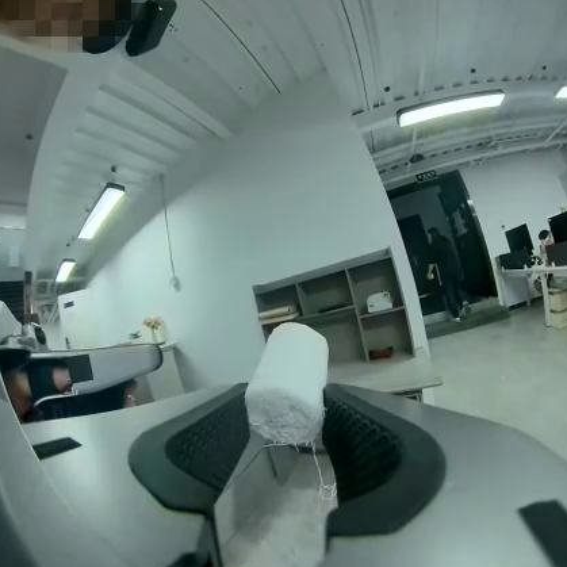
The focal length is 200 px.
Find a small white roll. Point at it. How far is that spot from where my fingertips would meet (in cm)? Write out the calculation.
Where the fingertips would meet: pixel (278, 379), depth ≈ 10.7 cm
Small white roll: pixel (287, 383), depth ≈ 9.7 cm
Ahead = object depth - fingertip depth = 9.7 - 10.7 = -1.0 cm
Right of the fingertips ≈ 0.5 cm
Down from the fingertips ≈ -0.2 cm
Straight-line distance = √(ahead² + right² + down²) = √((-1.0)² + 0.5² + (-0.2)²) = 1.1 cm
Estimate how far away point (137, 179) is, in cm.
183.3
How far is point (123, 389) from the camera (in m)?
0.139
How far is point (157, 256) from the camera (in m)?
1.931
